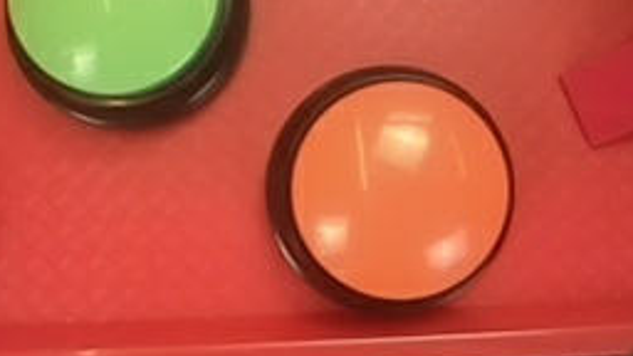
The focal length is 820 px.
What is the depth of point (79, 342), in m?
0.278
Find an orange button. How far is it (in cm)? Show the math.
Location: (394, 186)
Edges: (268, 189), (513, 189)
Size in the image = 513 − 268 = 245 px
Actual size ≈ 7.8 cm
Depth = focal length × actual size ÷ size in the image = 820 × 7.8 ÷ 245 = 26.1 cm
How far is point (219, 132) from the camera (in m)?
0.291
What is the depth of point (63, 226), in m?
0.289
